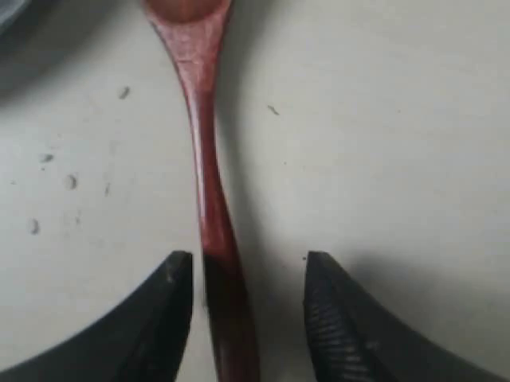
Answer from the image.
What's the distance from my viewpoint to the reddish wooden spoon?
12.7 cm
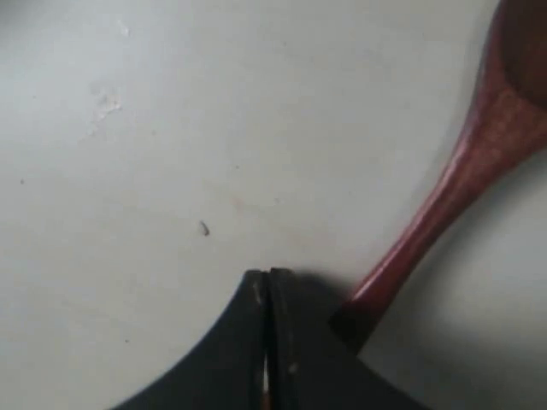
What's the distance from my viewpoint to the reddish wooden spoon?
10.0 cm
